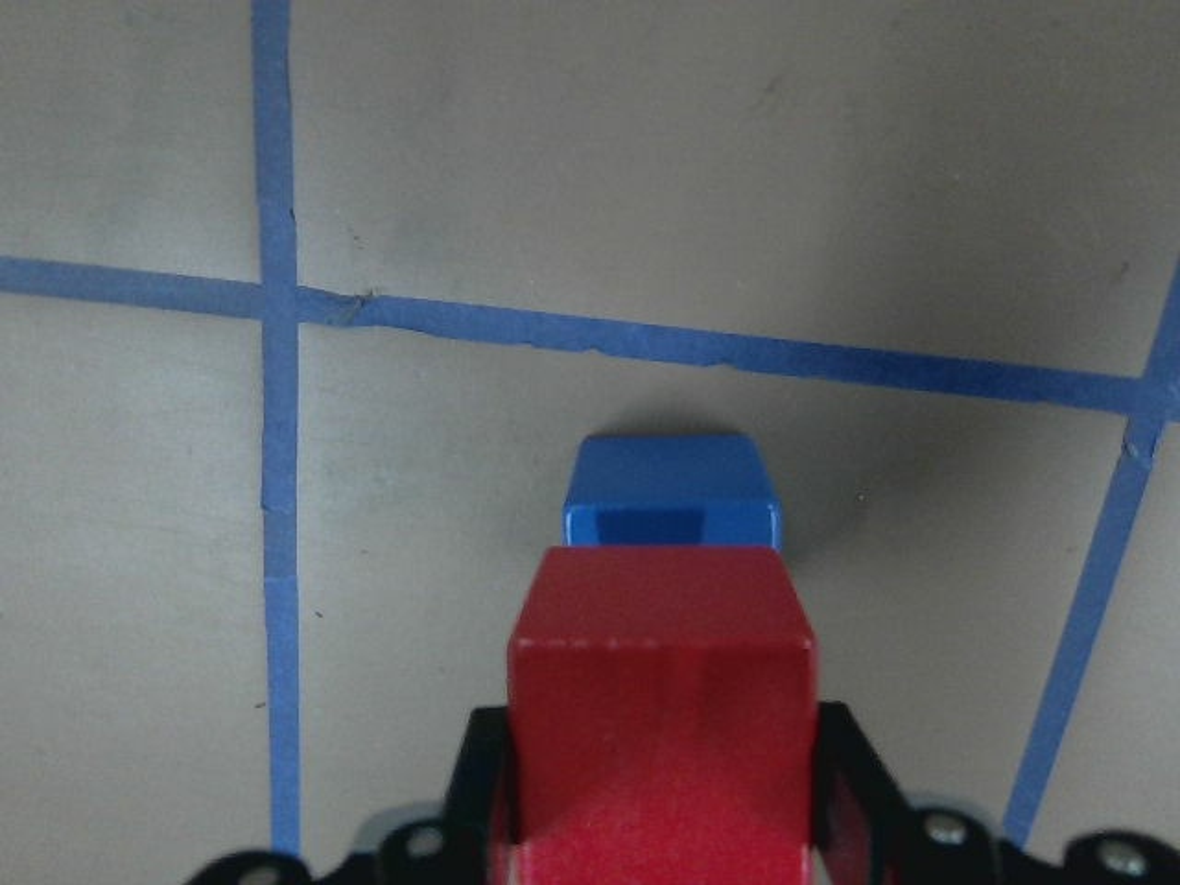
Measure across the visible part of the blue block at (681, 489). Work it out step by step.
Physical span ≈ 4.8 cm
Edges: (569, 488), (773, 491)
Span in pixels = √((773 - 569)² + (491 - 488)²) = 204 px
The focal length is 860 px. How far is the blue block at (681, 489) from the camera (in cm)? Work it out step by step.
Distance from the camera = focal length · physical span / span in pixels = 860 · 4.8 / 204 = 20.2 cm
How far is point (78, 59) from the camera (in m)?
0.22
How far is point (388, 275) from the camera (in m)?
0.23
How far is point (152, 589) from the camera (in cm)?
26.5
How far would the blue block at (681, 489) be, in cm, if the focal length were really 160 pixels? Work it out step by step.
Distance from the camera = focal length · physical span / span in pixels = 160 · 4.8 / 204 = 3.8 cm
